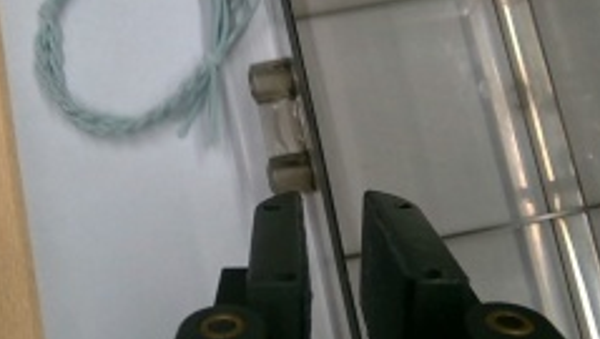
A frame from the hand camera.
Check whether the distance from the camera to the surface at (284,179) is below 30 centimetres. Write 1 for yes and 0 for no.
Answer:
1
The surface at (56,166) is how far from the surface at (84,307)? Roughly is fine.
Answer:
4 centimetres.
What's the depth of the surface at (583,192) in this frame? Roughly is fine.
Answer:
16 centimetres.
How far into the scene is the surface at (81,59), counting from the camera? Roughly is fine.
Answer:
16 centimetres.
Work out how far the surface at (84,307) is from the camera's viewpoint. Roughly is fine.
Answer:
14 centimetres.
